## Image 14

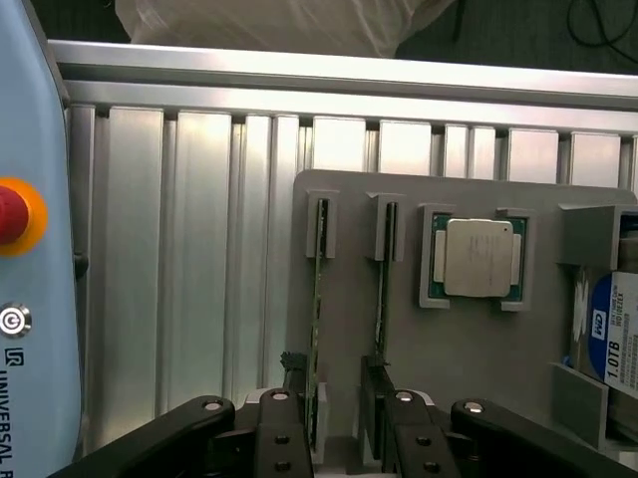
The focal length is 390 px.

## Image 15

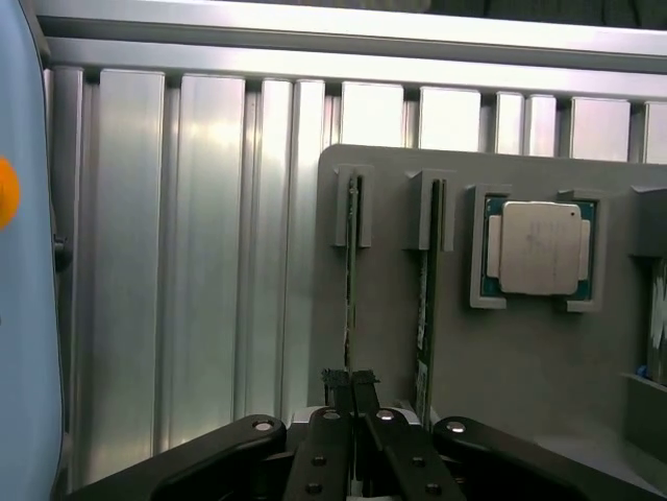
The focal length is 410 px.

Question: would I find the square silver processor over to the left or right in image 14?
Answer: Right

